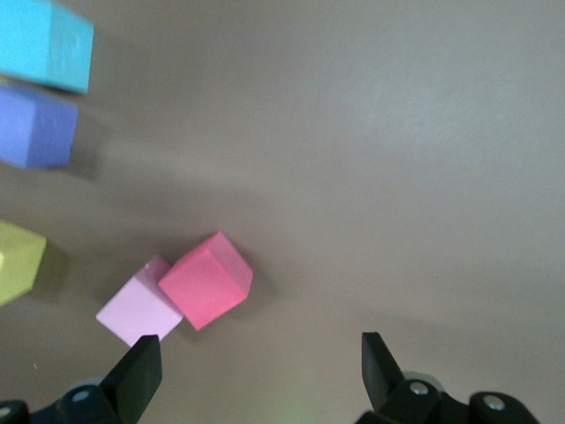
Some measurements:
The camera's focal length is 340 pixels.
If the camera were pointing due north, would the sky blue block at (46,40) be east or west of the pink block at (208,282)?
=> West
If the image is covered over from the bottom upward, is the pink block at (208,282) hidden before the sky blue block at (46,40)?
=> Yes
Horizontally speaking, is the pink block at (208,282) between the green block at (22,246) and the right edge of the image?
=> Yes
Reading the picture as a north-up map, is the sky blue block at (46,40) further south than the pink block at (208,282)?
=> No
